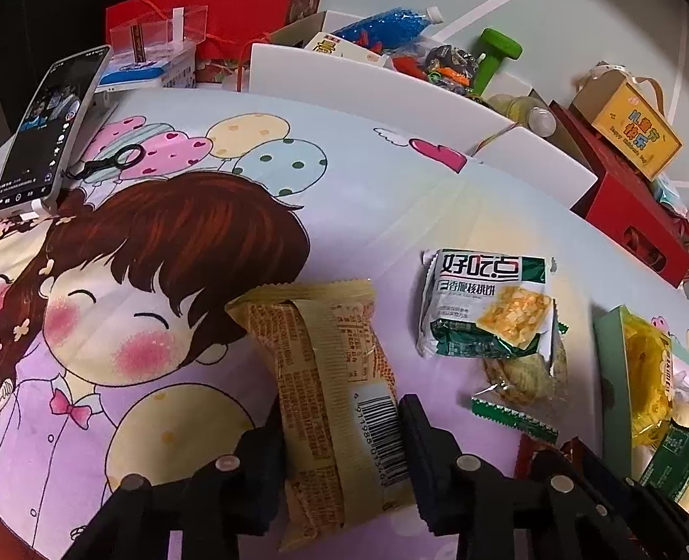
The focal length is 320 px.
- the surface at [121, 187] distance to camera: 16.6 centimetres
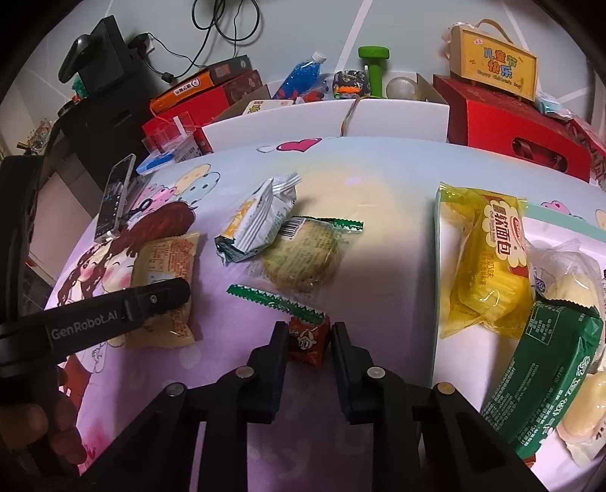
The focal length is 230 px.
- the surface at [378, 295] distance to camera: 13.8 centimetres
